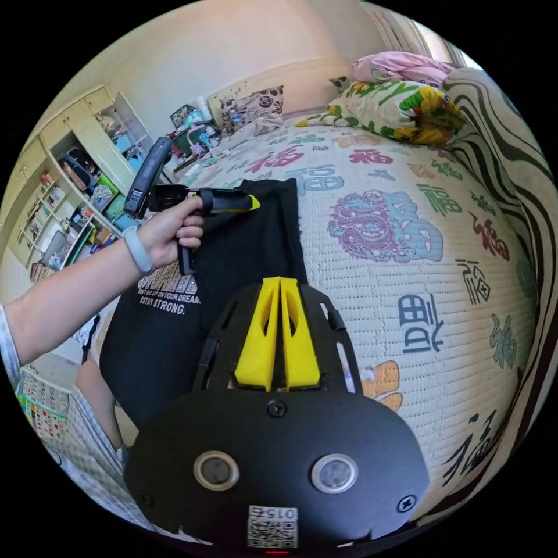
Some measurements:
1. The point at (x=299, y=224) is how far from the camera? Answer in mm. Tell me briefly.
The depth of the point at (x=299, y=224) is 296 mm.
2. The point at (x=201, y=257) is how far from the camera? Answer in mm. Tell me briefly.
The depth of the point at (x=201, y=257) is 322 mm.
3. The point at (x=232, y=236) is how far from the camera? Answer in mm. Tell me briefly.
The depth of the point at (x=232, y=236) is 324 mm.
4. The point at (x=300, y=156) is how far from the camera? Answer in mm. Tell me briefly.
The depth of the point at (x=300, y=156) is 477 mm.
